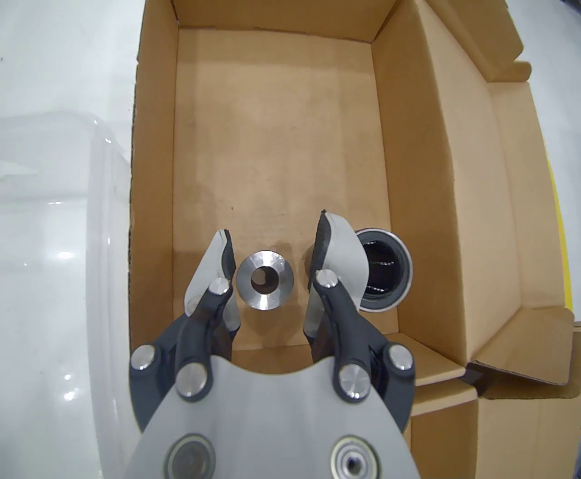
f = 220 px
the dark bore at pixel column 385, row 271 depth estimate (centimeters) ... 14.2
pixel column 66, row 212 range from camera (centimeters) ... 17.6
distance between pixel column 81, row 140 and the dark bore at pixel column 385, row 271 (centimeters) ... 18.8
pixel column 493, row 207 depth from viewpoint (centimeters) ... 18.6
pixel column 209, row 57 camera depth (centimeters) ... 20.2
